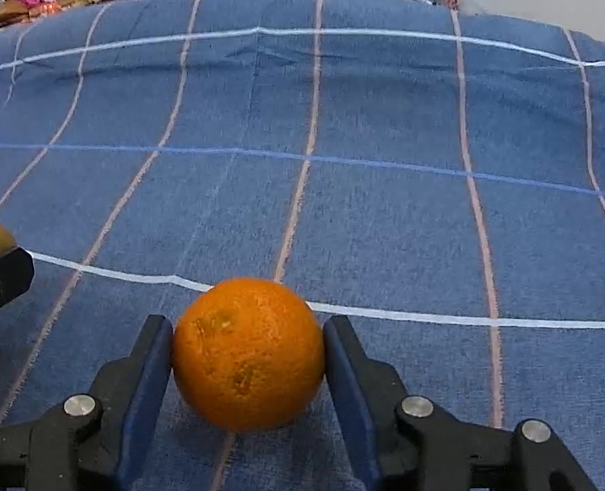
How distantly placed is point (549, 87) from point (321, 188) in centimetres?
16.1

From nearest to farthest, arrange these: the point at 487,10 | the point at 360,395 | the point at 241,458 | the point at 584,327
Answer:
the point at 360,395
the point at 241,458
the point at 584,327
the point at 487,10

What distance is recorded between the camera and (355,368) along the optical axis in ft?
0.304

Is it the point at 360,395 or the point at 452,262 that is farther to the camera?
the point at 452,262

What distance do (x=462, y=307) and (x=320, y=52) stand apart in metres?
0.171

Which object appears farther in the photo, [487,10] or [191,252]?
[487,10]

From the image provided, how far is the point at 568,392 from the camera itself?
127mm

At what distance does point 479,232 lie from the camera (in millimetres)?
183

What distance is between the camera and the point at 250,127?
0.235 meters

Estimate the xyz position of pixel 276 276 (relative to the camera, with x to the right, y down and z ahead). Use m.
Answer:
(-0.010, 0.013, 0.169)

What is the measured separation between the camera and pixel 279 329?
10.8 cm

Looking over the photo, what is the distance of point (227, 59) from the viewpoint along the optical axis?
0.242m

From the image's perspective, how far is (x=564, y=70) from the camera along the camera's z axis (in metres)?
0.209

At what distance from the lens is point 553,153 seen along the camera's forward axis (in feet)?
0.707

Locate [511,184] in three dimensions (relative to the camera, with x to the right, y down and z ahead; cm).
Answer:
(11.4, -3.1, 20.4)

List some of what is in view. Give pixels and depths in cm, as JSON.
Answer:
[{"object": "large orange", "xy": [245, 355], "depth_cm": 10.3}]

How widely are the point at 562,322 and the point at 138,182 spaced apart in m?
0.218

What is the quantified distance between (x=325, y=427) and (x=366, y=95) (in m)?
0.184
